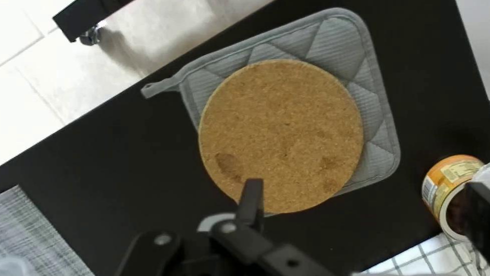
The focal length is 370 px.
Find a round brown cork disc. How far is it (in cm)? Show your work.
Position in the image: (280, 129)
Opposite edges: (204, 108), (357, 162)
Size in pixels = sqrt((357 - 204)**2 + (162 - 108)**2) = 162 px
Real size ~ 18.0 cm
Distance from the camera = focal length * real size / size in pixels = 370 * 18.0 / 162 = 41.1 cm
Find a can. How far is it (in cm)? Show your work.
Position in the image: (447, 177)
Opposite edges: (441, 227), (456, 155)
Size in pixels = sqrt((456 - 441)**2 + (227 - 155)**2) = 74 px
Real size ~ 8.9 cm
Distance from the camera = focal length * real size / size in pixels = 370 * 8.9 / 74 = 44.5 cm
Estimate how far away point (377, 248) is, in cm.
49.1
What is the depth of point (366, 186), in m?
0.451
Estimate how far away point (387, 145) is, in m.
0.422
